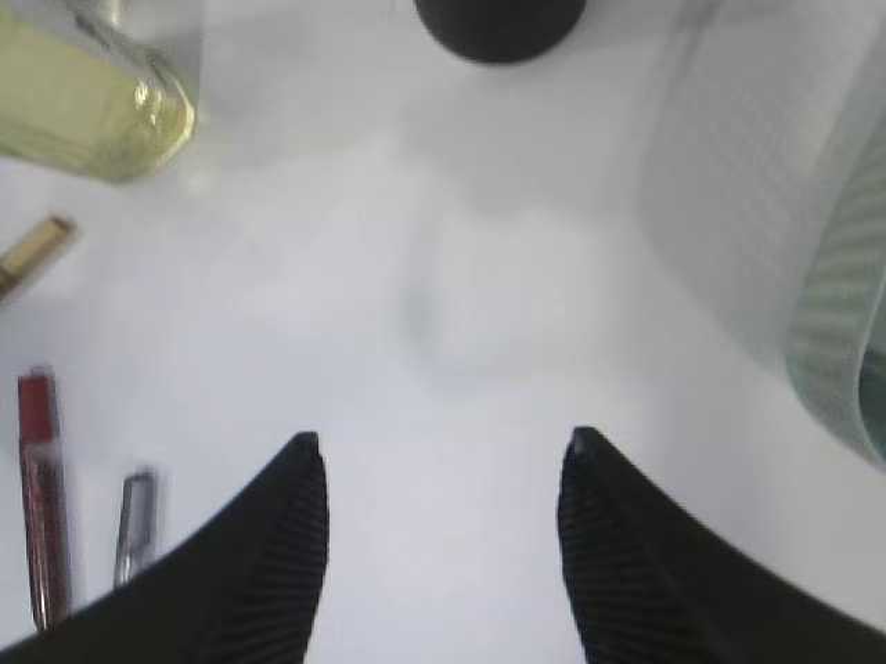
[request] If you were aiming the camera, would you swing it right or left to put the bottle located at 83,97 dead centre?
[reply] Left
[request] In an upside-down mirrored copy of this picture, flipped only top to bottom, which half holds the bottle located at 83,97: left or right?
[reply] Left
